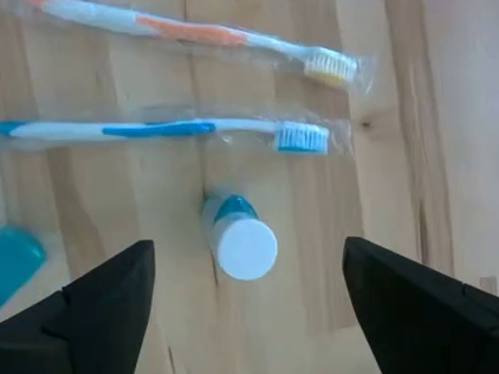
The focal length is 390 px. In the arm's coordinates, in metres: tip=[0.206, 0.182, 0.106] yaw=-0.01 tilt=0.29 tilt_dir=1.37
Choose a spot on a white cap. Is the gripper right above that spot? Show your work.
White cap: pixel (245, 244)
Going straight down, the gripper lands at: (246, 238)
Error right in the image ≈ 0.000 m
Error up in the image ≈ -0.002 m
Image right, in the arm's axes = (cos(yaw), sin(yaw)) = (cos(-0.01), sin(-0.01)) = (1.000, -0.010)
Image up, in the arm's axes = (-sin(yaw), cos(yaw)) = (0.010, 1.000)
Move = error right × image right + error up × image up = 0.000 × (1.000, -0.010) + (-0.002) × (0.010, 1.000) = (0.000, -0.002) m
New position = tip + move = (0.206, 0.182) + (0.000, -0.002) = (0.206, 0.180) m
Length of the move = √(0.000² + (-0.002)²) = 0.002 m
Lined up (within 0.02 m)? 0.002 < 0.02, so yes
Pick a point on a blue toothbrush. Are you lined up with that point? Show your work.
Blue toothbrush: pixel (300, 137)
Going straight down, the gripper lands at: (246, 238)
Error right in the image ≈ 0.040 m
Error up in the image ≈ 0.041 m
Image right, in the arm's axes = (cos(yaw), sin(yaw)) = (cos(-0.01), sin(-0.01)) = (1.000, -0.010)
Image up, in the arm's axes = (-sin(yaw), cos(yaw)) = (0.010, 1.000)
Move = error right × image right + error up × image up = 0.040 × (1.000, -0.010) + 0.041 × (0.010, 1.000) = (0.040, 0.041) m
New position = tip + move = (0.206, 0.182) + (0.040, 0.041) = (0.246, 0.223) m
Length of the move = √(0.040² + 0.041²) = 0.057 m
Lined up (within 0.02 m)? 0.057 ≥ 0.02, so no
